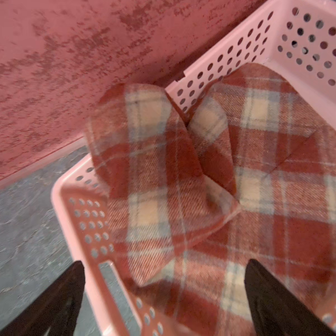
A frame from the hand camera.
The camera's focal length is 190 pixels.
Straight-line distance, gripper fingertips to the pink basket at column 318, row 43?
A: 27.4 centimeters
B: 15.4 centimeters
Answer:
A
